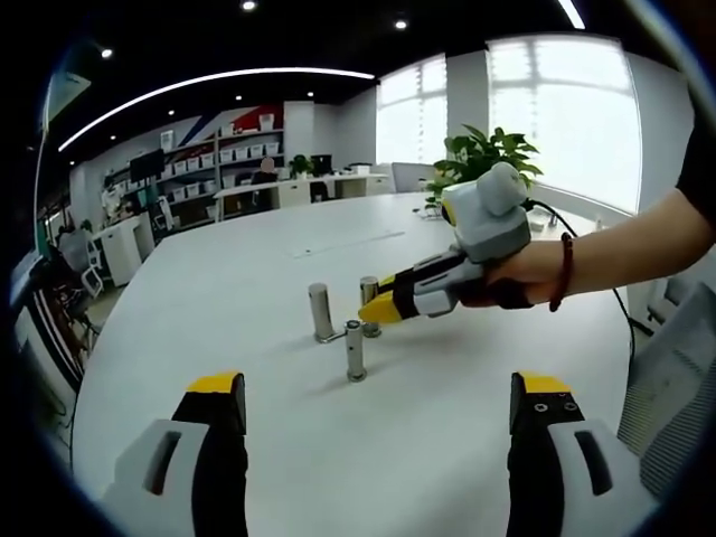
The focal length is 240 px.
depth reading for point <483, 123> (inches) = 84.5
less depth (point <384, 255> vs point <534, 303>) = point <534, 303>
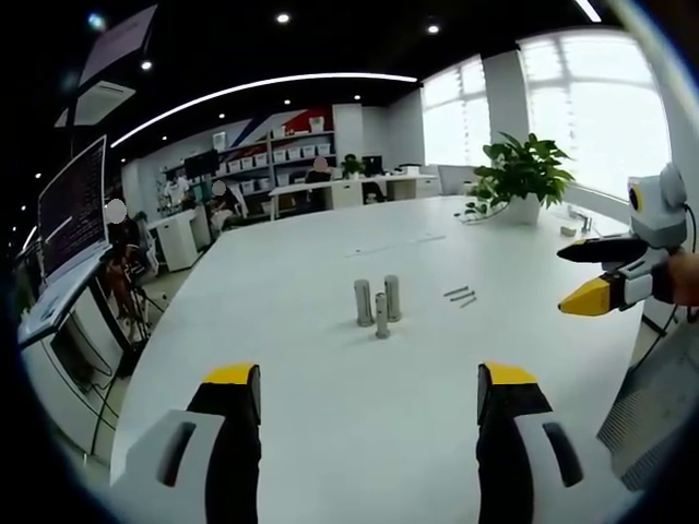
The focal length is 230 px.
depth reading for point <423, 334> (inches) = 11.4
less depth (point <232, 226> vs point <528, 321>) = point <528, 321>
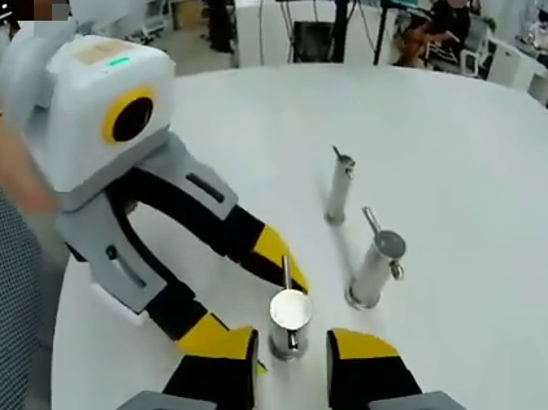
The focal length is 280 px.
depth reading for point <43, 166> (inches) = 3.3
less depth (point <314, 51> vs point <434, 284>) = point <434, 284>
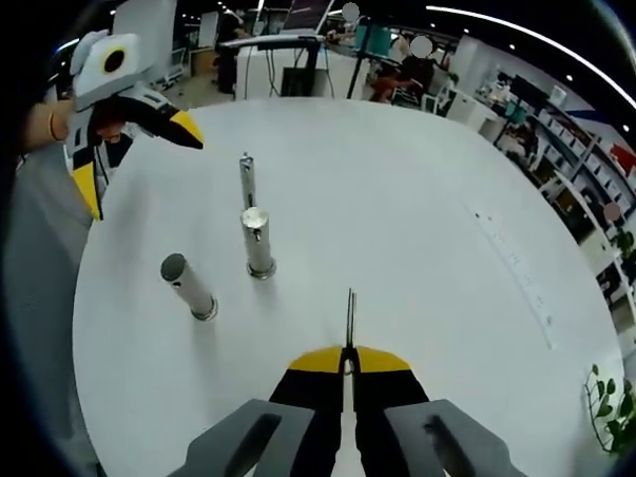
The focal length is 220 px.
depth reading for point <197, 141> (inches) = 7.0
